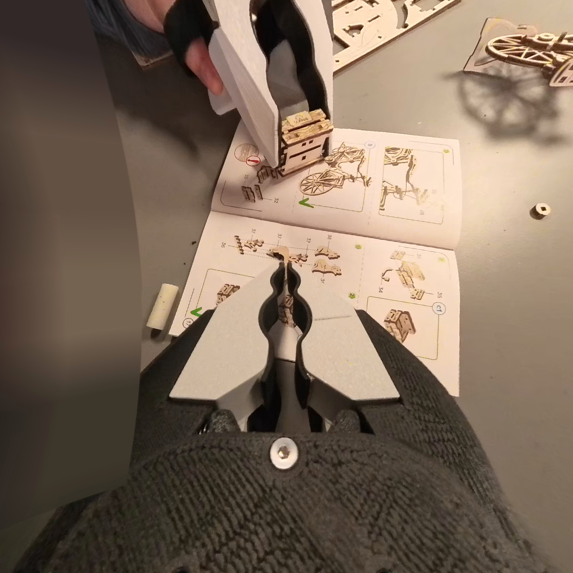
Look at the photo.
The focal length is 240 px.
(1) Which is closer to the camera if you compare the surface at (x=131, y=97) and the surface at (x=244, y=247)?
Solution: surface at (x=244, y=247)
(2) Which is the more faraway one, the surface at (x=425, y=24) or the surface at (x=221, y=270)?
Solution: surface at (x=425, y=24)
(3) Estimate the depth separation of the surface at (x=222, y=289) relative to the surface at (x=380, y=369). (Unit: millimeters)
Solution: 81
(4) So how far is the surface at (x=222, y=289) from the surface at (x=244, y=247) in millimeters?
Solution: 32
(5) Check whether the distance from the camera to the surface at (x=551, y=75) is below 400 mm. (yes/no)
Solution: yes
